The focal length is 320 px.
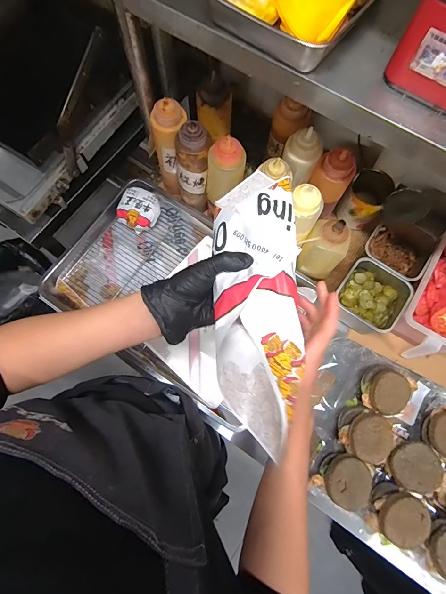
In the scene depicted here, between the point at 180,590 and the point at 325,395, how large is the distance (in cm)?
56.6

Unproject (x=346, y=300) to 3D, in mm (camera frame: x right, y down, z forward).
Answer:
(282, 7, 731)

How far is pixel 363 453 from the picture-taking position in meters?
0.652

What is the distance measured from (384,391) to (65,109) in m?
0.886

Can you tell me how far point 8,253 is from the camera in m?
1.138

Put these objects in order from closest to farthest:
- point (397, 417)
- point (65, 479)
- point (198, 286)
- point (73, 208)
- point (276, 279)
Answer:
1. point (65, 479)
2. point (276, 279)
3. point (198, 286)
4. point (397, 417)
5. point (73, 208)

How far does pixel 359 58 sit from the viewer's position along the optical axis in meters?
0.467

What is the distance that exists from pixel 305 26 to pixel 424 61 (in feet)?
0.508

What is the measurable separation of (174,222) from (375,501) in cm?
77.0

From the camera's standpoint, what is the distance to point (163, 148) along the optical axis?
712 mm

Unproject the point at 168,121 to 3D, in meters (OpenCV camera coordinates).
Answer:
(-0.112, -0.360, 0.656)

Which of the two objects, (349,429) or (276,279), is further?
(349,429)

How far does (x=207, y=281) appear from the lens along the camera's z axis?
1.186 feet

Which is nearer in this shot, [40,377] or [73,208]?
[40,377]

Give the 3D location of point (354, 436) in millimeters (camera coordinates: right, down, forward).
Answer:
(266, 282, 648)

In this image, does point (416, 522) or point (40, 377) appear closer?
point (40, 377)

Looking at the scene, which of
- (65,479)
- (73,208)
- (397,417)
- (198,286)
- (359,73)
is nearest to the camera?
(65,479)

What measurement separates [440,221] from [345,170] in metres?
0.436

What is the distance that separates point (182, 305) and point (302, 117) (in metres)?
0.534

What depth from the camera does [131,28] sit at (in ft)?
1.757

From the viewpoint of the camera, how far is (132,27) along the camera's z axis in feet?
1.756

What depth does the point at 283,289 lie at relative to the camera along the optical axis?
32.5 cm

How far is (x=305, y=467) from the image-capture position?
1.318 ft
